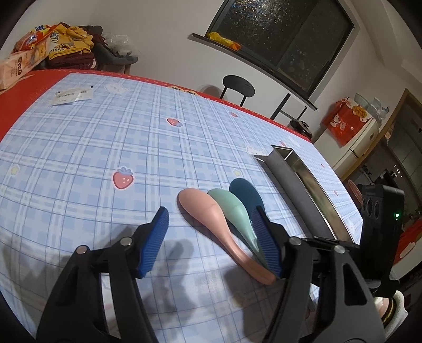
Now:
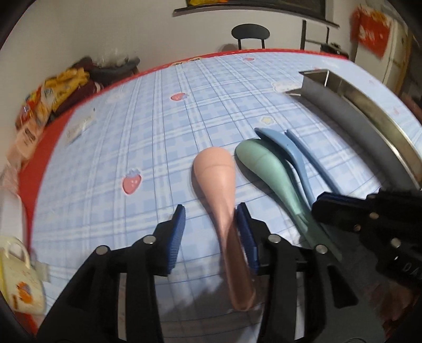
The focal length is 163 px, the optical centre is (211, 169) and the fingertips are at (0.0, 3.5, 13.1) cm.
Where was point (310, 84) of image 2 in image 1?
[276, 157]
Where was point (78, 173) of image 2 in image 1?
[61, 142]
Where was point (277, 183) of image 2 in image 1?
[243, 226]
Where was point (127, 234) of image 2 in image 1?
[112, 225]
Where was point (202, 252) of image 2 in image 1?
[183, 254]
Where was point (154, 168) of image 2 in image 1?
[147, 175]
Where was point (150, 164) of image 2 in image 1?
[144, 171]
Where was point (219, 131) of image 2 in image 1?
[202, 167]
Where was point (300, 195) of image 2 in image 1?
[254, 235]
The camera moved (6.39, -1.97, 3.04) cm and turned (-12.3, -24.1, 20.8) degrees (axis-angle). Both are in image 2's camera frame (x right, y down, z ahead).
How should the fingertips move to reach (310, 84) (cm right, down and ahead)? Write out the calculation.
Same point in image 1: (276, 157)
Lens distortion: too large to triangulate
Depth ≈ 18.4 cm
Right of the camera ≈ 14.8 cm
Down from the camera ≈ -12.6 cm
Offset = (right, down, depth) - fingertips = (14.8, -12.6, 18.4) - (0.0, 3.5, 13.1) = (14.8, -16.1, 5.3) cm
Between the fingers? no
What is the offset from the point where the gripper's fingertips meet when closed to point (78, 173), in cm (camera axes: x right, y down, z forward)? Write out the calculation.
Same point in image 1: (61, 142)
Lens distortion: significant, but it mostly cancels in the depth
Corrected for the turn = (61, 142) rotated by (12.3, 24.1, -20.8) degrees = (148, 149)
Disparity in x = 148 - 78 = 70 px
Pixels from centre = 148 - 211 = -63 px
Depth = (focal length * move right - pixels from centre * move ahead) / disparity = (163 * 6.39 - (-63) * 3.04) / 70 = (1041.57 - (-191.52)) / 70 = 1233.09 / 70 = 17.6 cm
Right of the camera ≈ -19.0 cm
Down from the camera ≈ 0.6 cm
Offset = (right, down, depth) - fingertips = (-19.0, 0.6, 17.6) - (0.0, 3.5, 13.1) = (-19.0, -2.9, 4.5) cm
Between the fingers? no
